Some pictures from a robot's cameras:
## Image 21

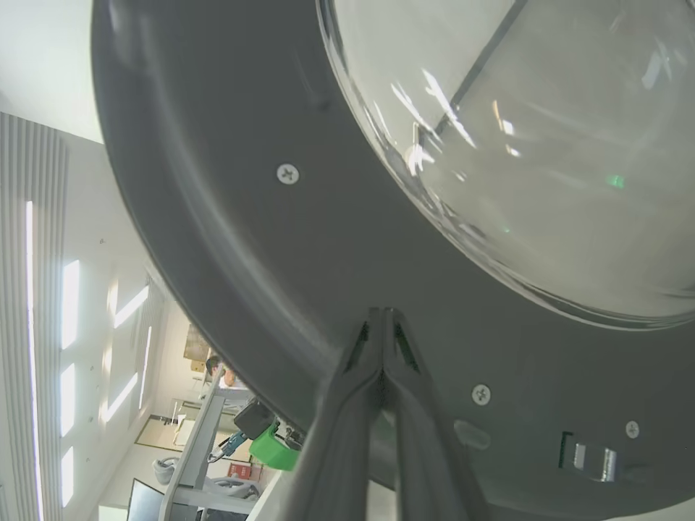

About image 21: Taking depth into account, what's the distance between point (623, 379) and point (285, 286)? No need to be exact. ~0.14 m
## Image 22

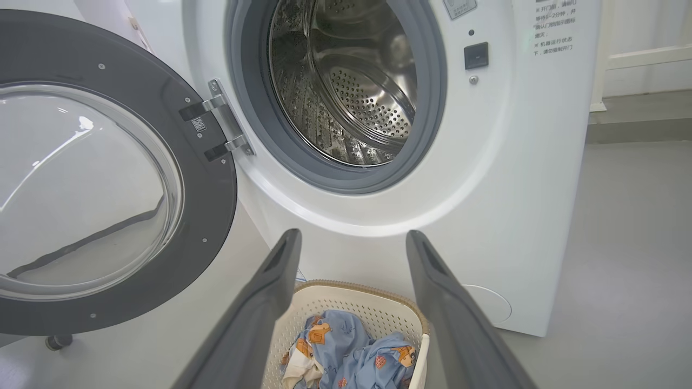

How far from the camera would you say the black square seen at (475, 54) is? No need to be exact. ~0.25 m
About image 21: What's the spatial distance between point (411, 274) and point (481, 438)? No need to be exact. ~0.07 m
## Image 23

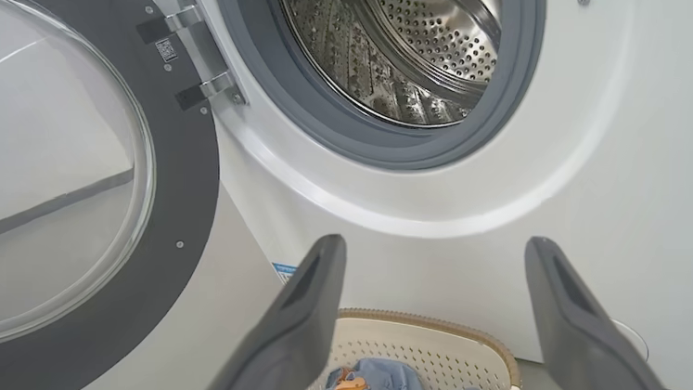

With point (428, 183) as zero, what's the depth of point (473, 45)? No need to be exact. ~0.20 m
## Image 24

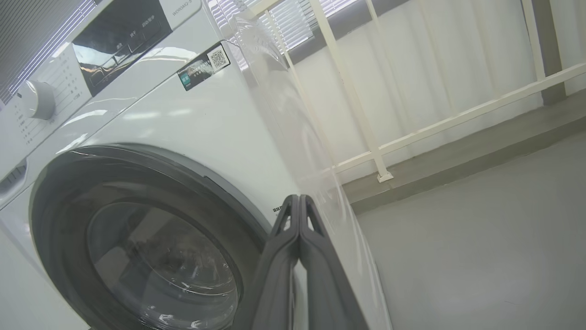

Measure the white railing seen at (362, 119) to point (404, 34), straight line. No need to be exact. ~0.38 m
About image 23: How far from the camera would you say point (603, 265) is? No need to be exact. ~0.38 m
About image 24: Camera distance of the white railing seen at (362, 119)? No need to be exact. ~1.01 m
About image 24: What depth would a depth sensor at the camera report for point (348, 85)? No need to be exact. ~0.97 m
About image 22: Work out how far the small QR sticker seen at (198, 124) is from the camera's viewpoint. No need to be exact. ~0.43 m
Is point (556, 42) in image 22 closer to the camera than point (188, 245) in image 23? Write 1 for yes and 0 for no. 1
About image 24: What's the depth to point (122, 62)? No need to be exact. ~0.26 m
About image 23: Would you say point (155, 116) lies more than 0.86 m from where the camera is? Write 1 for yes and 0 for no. 0
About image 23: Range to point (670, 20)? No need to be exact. ~0.25 m
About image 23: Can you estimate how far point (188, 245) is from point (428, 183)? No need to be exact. ~0.28 m
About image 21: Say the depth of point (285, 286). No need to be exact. ~0.12 m
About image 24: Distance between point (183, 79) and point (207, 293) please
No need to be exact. ~0.40 m
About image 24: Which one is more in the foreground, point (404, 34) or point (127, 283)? point (127, 283)
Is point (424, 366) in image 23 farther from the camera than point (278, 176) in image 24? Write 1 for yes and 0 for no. 1
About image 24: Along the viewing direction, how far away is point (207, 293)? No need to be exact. ~0.44 m
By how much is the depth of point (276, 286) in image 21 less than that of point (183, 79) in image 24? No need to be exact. 0.13 m
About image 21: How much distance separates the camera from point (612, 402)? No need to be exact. ~0.13 m
